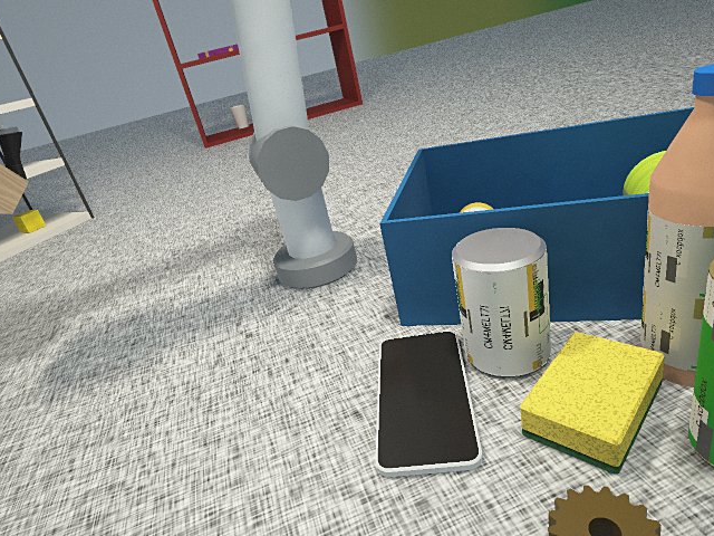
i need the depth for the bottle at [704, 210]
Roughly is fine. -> 0.30 metres
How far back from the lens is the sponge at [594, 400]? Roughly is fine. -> 0.33 metres
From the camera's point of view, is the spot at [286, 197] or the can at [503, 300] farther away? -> the spot at [286, 197]
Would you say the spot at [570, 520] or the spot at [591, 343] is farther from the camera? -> the spot at [591, 343]
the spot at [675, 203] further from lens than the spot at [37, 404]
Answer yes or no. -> no
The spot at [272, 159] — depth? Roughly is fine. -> 0.56 metres
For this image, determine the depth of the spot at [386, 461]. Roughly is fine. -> 0.35 metres
